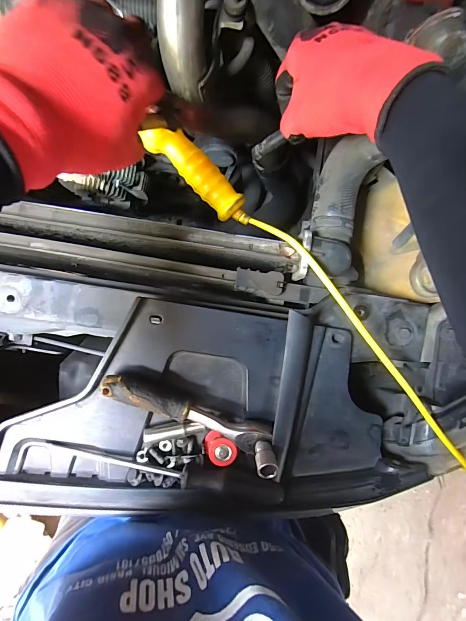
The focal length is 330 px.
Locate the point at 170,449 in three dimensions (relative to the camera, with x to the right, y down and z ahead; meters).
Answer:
(-0.066, 0.147, 0.355)

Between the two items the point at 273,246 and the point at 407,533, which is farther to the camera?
the point at 407,533

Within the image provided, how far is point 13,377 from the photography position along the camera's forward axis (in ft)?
2.682

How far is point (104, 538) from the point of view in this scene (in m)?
0.312

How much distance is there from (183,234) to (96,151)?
0.127 m

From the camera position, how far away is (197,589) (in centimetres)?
24.5

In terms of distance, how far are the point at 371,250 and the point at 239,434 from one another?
286 mm

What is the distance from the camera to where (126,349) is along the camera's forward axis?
345mm

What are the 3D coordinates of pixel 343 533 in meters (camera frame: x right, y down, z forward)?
(0.155, 0.314, 0.473)

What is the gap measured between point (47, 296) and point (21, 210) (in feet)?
0.283

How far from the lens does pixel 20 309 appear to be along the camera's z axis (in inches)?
13.54

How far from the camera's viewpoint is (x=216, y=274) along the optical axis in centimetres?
35.1

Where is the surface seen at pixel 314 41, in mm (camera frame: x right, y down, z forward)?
(64, -209, 257)

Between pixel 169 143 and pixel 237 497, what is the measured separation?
1.214 ft

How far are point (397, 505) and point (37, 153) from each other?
165.8 centimetres

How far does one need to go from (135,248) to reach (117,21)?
221 millimetres

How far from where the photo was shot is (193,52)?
13.90 inches

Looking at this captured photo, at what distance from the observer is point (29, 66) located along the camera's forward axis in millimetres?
182

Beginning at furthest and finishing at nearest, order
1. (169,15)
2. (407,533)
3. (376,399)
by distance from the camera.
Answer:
1. (407,533)
2. (376,399)
3. (169,15)

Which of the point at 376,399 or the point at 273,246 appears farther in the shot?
the point at 376,399

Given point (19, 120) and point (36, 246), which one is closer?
point (19, 120)

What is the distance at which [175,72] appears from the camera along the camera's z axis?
365mm

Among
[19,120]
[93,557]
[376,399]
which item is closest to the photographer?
[19,120]
